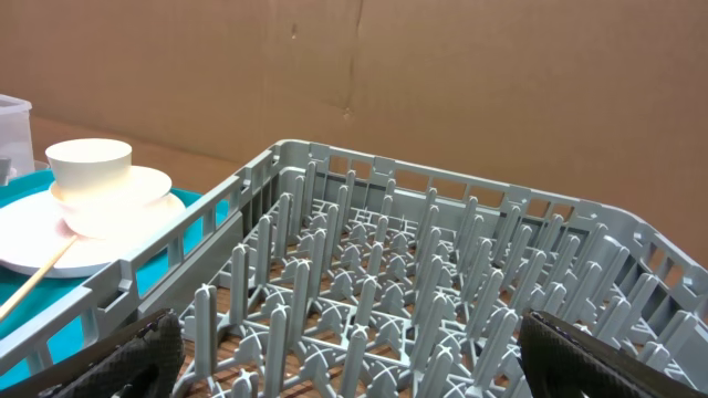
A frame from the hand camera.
Q: Along the approach vector, what's the offset from the TCP to the round white plate located at (35, 231)?
A: Looks like 23.7cm.
Q: How far are you from the white bowl located at (124, 211)? Measure from the fingertips.
A: I'd put it at 37.2cm.
Q: Which way must you shift to be aligned with the round white plate located at (35, 231): left or right?
A: Pretty sure it's left.
